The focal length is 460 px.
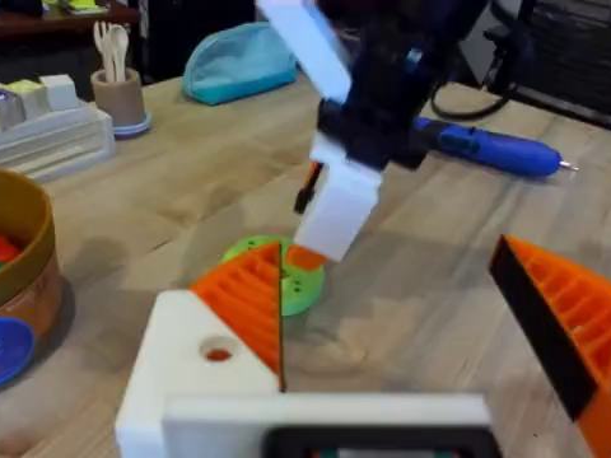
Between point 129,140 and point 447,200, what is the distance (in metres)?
0.400

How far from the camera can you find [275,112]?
70.6cm

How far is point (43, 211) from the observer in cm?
30.7

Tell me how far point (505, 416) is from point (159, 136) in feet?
1.616

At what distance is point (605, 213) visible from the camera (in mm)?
596

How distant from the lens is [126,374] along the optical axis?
313 millimetres

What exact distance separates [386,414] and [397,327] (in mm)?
317

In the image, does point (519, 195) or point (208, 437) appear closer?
point (208, 437)

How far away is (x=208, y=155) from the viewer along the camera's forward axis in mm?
574

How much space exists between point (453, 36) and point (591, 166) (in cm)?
55.0

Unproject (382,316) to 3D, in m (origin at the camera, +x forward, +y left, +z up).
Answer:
(0.396, -0.065, -0.074)

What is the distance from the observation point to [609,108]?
1571mm

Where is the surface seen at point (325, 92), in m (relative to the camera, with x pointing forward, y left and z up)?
(0.277, -0.011, 0.081)

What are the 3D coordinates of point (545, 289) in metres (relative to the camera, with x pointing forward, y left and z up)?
(0.143, -0.071, -0.018)

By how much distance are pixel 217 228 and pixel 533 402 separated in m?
0.305

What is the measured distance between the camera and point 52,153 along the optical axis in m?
0.487

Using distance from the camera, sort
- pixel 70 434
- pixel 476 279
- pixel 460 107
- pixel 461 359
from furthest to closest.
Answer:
1. pixel 460 107
2. pixel 476 279
3. pixel 461 359
4. pixel 70 434

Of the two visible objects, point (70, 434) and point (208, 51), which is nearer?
point (70, 434)

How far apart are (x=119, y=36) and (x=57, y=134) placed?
16.6 centimetres

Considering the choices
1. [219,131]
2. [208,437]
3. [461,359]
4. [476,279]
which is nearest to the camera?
[208,437]

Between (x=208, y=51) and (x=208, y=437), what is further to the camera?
(x=208, y=51)

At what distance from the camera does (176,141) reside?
0.590 meters

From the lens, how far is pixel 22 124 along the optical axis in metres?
0.466
